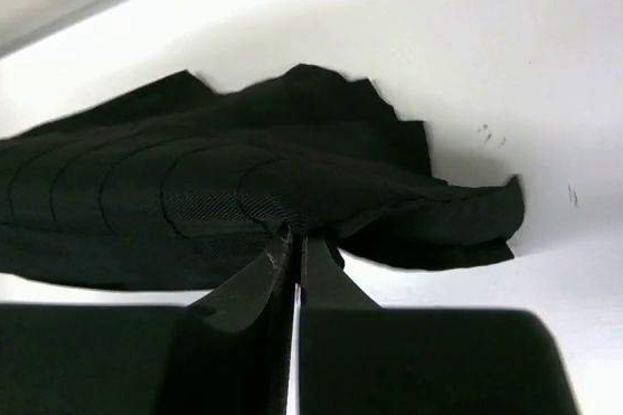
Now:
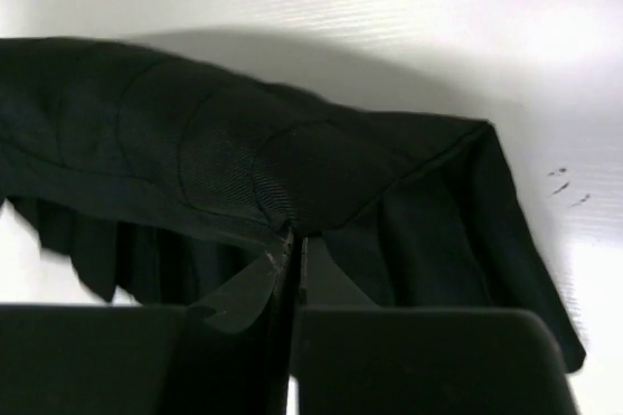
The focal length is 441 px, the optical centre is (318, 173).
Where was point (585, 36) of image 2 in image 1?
[475, 49]
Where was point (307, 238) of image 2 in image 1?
on the gripper
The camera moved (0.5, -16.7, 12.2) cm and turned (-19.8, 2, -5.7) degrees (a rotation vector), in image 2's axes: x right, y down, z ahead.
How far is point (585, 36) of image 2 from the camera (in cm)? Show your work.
In image 1: (475, 49)
Lens distortion: small
With the camera's turn undone = (475, 49) rotated by (19.8, -2, 5.7) degrees = (505, -118)
Shift in y = -118 - 36 = -154 px
Pixels from centre = -118 - 173 = -291 px
Depth = (focal length × move down - pixels from centre × move ahead) / shift = (441 × (-16.7) - (-291) × 12.2) / (-154) = (-7364.7 - (-3550.2)) / (-154) = -3814.5 / (-154) = 24.8 cm
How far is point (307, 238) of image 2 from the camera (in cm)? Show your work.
In image 1: it moves with the camera, so can't triangulate
Depth ≈ 12.5 cm
